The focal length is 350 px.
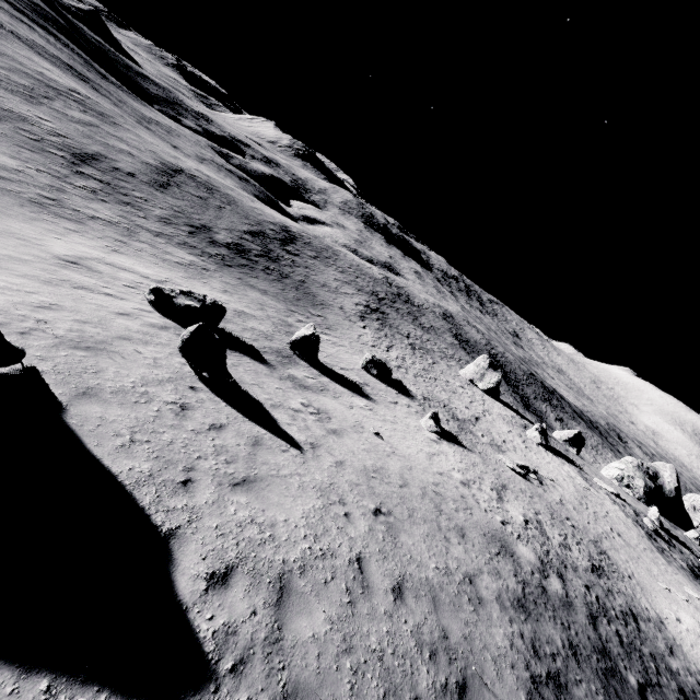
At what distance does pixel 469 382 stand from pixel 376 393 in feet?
104

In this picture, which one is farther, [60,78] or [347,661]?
[60,78]

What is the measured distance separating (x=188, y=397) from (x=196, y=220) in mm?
35976

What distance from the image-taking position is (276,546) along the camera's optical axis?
6.87m

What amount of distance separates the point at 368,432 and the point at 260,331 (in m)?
10.9

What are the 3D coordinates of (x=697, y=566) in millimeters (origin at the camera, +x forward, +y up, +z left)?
(31078, -19181, -30835)

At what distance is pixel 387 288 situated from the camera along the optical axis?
75188 millimetres

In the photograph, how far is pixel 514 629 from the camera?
362 inches

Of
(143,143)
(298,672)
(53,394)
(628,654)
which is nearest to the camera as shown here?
(298,672)

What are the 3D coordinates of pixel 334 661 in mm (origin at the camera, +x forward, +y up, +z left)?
(5633, -5008, 255)

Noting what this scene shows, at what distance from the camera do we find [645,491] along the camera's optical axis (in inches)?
1884

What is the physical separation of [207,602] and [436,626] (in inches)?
203

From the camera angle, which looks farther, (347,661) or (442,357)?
(442,357)

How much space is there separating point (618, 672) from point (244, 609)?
1261 cm

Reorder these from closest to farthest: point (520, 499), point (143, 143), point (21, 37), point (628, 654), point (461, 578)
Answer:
1. point (461, 578)
2. point (628, 654)
3. point (520, 499)
4. point (143, 143)
5. point (21, 37)

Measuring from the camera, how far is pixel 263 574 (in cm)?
618

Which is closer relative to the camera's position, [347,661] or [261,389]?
[347,661]

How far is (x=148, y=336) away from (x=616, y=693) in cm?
1801

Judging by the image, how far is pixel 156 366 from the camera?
10633 millimetres

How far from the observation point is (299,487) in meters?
8.95

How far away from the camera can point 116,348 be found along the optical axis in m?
10.4

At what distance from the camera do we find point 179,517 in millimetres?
6238

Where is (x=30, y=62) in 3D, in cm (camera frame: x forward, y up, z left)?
(4888, 4009, 4467)
